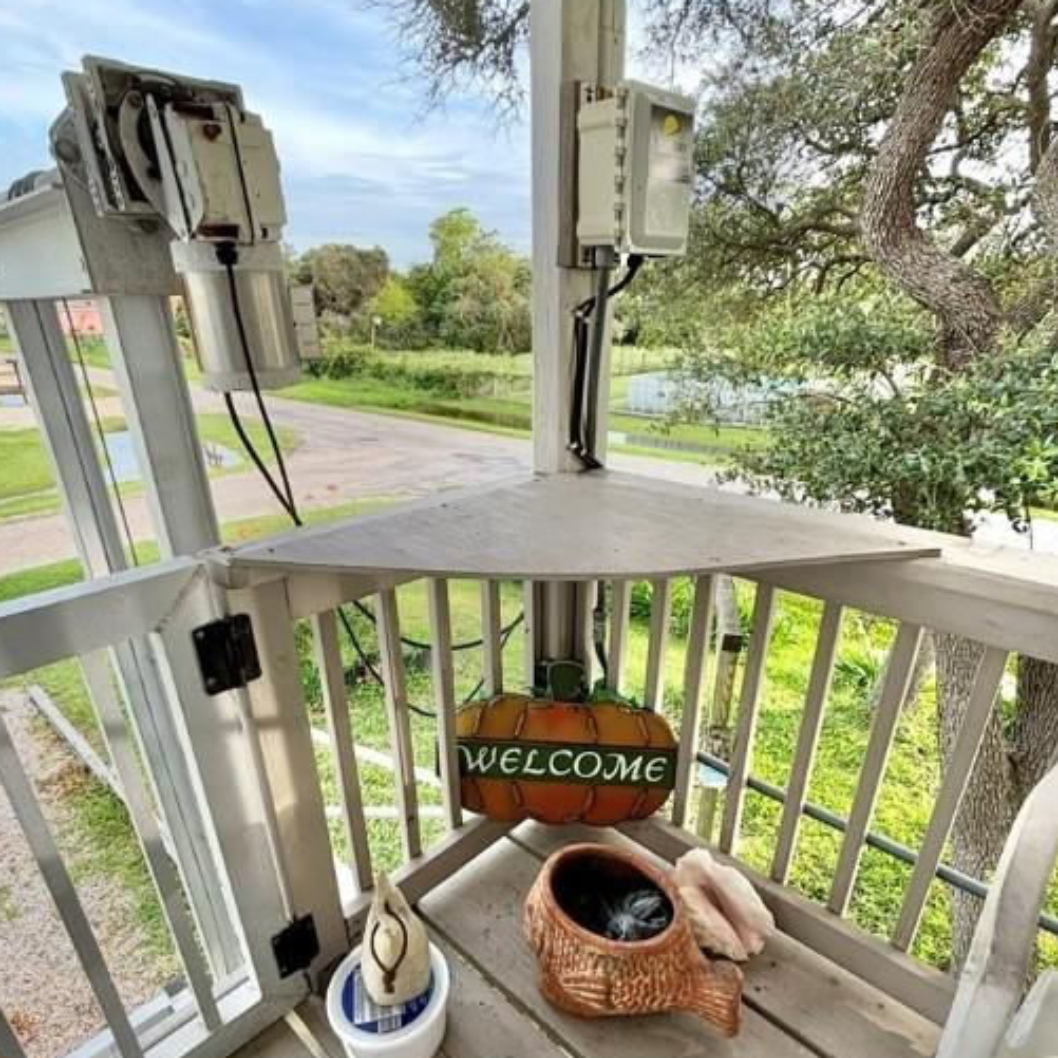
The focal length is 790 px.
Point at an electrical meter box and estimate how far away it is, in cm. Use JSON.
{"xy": [636, 169], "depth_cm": 115.1}
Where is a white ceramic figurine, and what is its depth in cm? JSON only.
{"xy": [393, 949], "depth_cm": 113.5}
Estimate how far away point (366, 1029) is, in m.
1.134
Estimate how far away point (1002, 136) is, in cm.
164.1
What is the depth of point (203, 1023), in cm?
115.9
